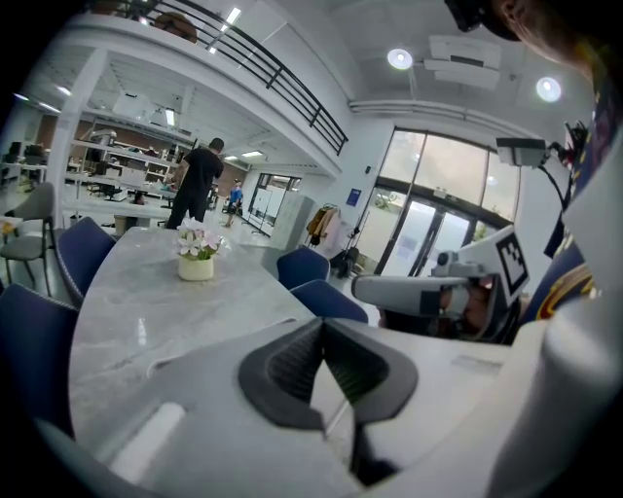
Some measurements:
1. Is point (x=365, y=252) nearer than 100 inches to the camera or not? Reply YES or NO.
NO
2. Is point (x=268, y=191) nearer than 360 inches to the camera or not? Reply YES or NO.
YES
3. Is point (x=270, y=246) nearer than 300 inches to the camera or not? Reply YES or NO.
YES
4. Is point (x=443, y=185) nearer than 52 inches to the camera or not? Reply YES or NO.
NO
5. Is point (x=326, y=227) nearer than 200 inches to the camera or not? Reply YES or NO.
YES
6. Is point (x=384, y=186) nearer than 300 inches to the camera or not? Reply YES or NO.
YES
